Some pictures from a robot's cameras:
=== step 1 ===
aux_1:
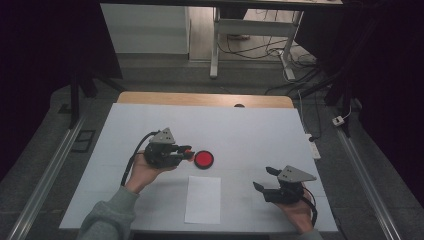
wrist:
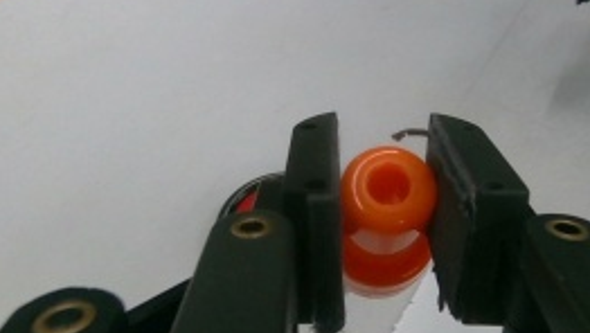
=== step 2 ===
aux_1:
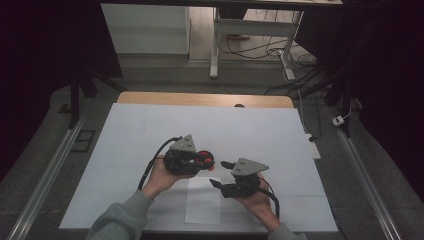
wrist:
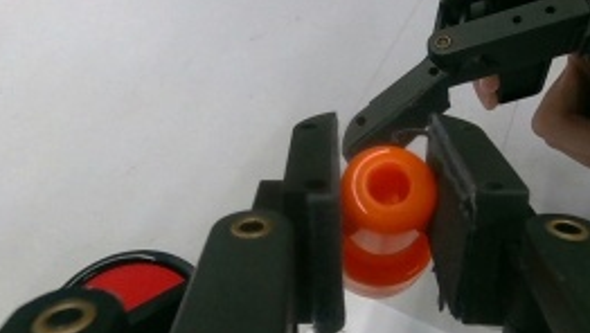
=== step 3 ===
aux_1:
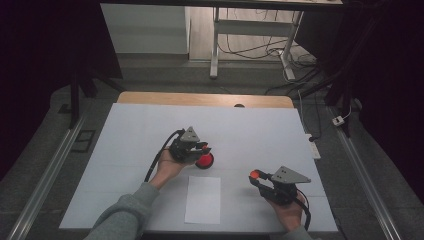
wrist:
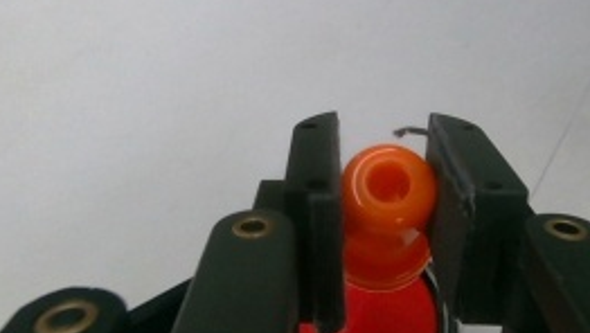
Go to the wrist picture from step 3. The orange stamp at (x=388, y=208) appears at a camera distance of 99 mm.
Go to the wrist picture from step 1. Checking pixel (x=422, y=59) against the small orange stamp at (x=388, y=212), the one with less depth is the small orange stamp at (x=388, y=212).
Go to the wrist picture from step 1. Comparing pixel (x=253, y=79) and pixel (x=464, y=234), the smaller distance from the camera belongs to pixel (x=464, y=234).
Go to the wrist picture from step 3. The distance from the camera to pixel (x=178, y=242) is 181 mm.
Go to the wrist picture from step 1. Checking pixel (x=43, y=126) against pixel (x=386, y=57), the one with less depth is pixel (x=43, y=126).
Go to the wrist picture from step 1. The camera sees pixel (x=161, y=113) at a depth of 286 mm.
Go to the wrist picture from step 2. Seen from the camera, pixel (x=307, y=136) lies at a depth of 104 mm.
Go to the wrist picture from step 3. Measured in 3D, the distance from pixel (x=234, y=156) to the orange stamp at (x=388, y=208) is 113 mm.
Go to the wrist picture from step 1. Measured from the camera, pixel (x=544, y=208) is 249 mm away.
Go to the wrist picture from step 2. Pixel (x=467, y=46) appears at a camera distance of 149 mm.
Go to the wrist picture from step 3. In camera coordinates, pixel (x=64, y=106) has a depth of 223 mm.
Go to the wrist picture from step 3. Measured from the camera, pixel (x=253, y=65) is 232 mm away.
